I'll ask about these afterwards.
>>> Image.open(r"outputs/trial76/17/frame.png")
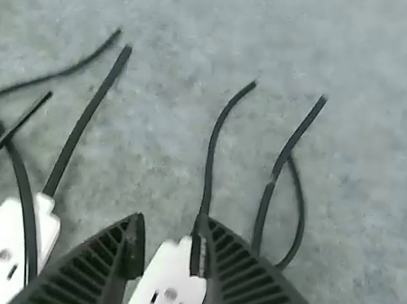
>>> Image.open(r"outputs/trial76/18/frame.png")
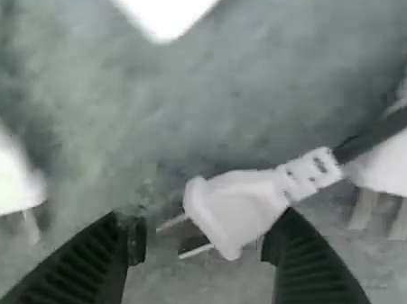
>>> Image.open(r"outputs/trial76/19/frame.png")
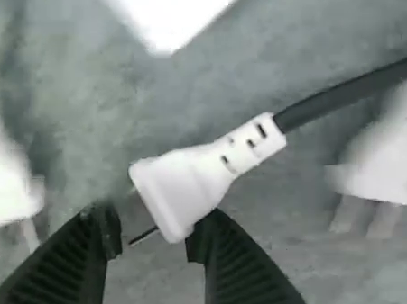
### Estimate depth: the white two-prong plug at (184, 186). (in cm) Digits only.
10.8

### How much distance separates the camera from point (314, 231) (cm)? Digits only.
13.9

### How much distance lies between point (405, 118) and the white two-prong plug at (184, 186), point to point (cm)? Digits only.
6.7

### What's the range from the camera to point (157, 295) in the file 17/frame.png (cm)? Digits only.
18.5

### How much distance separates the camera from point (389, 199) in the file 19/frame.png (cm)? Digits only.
12.2

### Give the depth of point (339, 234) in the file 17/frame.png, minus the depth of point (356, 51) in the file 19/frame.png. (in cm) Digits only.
13.8

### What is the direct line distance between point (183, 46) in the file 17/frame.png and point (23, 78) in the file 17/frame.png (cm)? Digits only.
11.5

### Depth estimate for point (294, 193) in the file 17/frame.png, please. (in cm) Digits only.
26.2

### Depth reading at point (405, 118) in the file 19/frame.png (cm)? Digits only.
12.1

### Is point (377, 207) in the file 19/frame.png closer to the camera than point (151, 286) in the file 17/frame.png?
Yes

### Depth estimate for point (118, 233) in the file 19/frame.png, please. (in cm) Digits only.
12.0

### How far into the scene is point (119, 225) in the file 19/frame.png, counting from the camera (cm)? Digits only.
12.3

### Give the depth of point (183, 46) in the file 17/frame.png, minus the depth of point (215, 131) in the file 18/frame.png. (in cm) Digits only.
18.0

